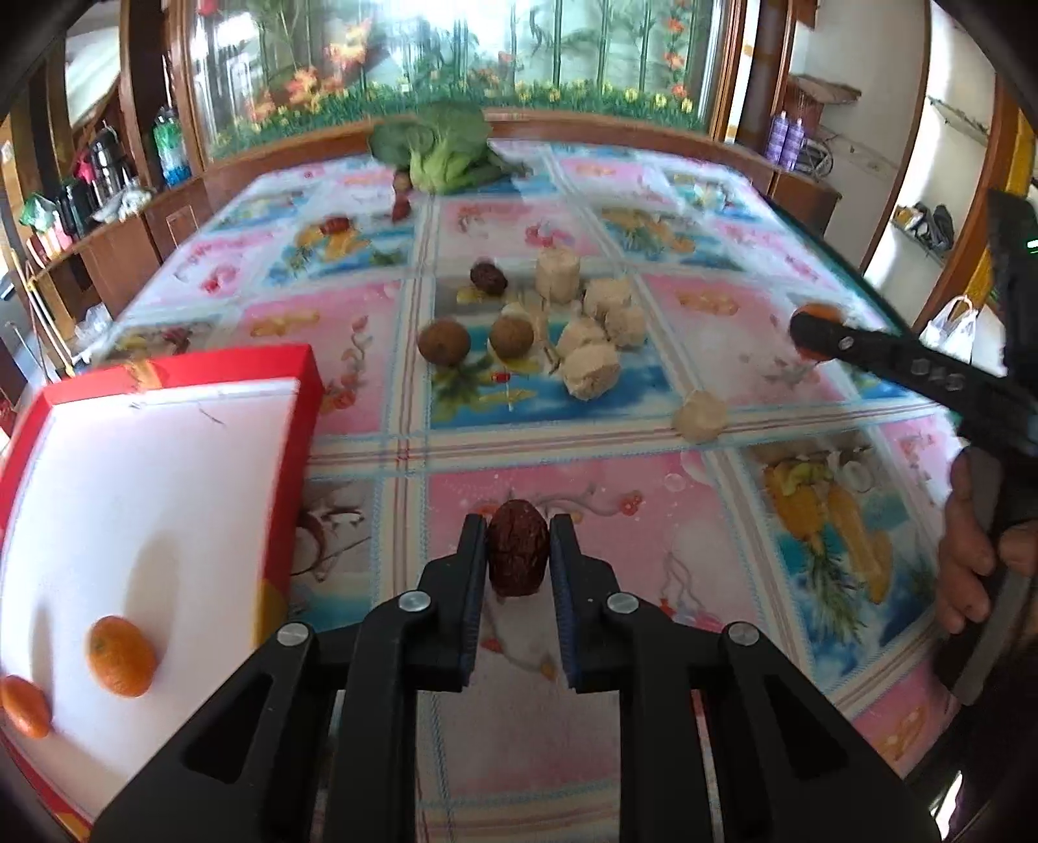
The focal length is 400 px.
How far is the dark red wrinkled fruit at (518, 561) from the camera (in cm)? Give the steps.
True size ≈ 3.0 cm
Endpoints: (518, 499), (518, 596)
Size in pixels = 596 - 499 = 97 px
Depth = focal length × true size / size in pixels = 400 × 3.0 / 97 = 12.4 cm
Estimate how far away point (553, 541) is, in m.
0.107
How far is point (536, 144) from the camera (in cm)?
46.4
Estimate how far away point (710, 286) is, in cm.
26.9
